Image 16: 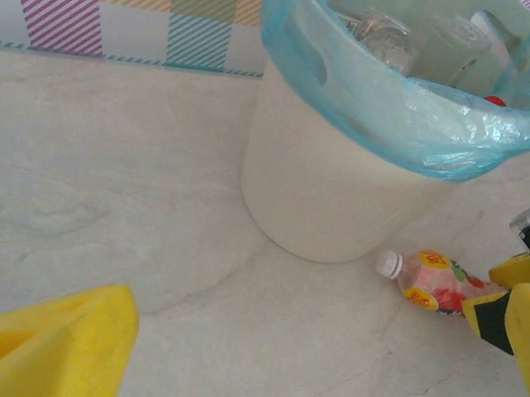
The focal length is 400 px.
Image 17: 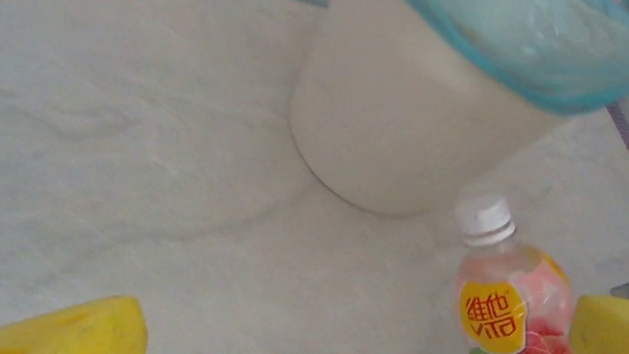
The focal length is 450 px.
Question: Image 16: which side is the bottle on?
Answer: right

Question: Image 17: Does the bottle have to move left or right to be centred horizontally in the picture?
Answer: left

